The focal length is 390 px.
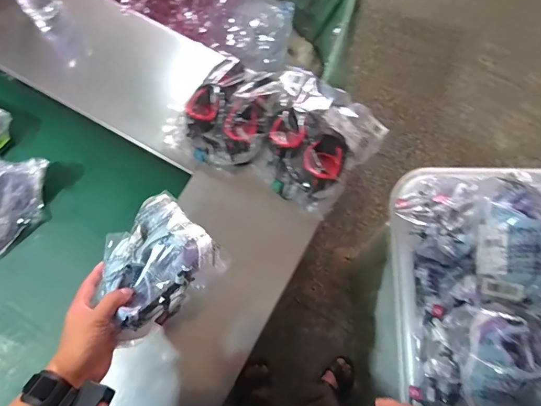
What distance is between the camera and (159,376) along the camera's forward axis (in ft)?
2.122

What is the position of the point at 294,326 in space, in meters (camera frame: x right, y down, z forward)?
(0.084, 0.435, 1.363)

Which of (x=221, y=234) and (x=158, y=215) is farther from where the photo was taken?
(x=221, y=234)

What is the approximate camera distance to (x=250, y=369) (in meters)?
1.296

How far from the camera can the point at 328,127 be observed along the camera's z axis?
66.3 centimetres

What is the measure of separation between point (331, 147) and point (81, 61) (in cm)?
67.4

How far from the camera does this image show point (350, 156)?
686mm

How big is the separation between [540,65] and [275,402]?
1746mm

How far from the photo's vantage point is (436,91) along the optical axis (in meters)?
1.687

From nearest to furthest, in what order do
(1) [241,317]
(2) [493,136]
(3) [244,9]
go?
1. (1) [241,317]
2. (3) [244,9]
3. (2) [493,136]

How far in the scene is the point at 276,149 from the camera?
0.670 metres

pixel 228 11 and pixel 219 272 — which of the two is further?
pixel 228 11

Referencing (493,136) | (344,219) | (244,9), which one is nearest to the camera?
(244,9)

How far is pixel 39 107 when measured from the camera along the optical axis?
0.786 metres

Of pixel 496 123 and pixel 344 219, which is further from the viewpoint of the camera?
pixel 496 123

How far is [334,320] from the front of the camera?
139.9 cm

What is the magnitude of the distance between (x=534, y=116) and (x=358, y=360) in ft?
3.821

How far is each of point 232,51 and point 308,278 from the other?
0.795 meters

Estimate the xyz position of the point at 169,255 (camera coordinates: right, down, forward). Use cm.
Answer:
(-13.3, 7.0, 50.9)

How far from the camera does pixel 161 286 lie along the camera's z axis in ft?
1.622

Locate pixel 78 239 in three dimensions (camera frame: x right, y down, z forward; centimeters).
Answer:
(-35.7, 6.9, 71.0)

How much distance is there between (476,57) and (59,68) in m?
1.550

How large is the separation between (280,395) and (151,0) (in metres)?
1.334
